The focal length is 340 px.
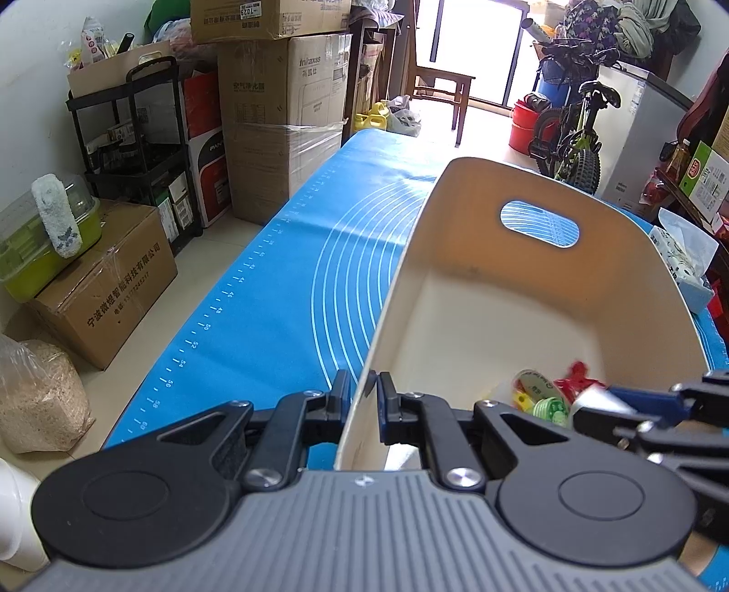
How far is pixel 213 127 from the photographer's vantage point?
35.11 inches

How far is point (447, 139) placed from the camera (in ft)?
6.090

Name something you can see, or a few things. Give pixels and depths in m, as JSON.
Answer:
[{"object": "cream bin", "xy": [455, 191], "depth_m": 0.280}]

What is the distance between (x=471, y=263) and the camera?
330 mm

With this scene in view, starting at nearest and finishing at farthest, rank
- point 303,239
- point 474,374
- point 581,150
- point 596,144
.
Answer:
point 474,374
point 303,239
point 581,150
point 596,144

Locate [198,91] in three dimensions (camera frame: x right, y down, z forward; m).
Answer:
(-0.484, -0.605, 0.767)

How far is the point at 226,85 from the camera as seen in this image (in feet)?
2.568

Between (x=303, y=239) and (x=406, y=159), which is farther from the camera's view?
(x=406, y=159)

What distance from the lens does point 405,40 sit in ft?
4.930

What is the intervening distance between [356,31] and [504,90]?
228.8 cm

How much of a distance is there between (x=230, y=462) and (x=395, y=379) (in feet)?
0.601

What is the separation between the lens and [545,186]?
265 mm

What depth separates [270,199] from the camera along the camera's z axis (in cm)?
103.1

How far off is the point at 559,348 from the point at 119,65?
99.4cm

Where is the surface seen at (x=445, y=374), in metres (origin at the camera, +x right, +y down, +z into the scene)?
(0.062, 0.058, 0.258)

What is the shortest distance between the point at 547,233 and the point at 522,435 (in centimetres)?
42.5

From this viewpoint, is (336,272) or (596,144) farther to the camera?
(596,144)

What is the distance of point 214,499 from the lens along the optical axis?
50 millimetres
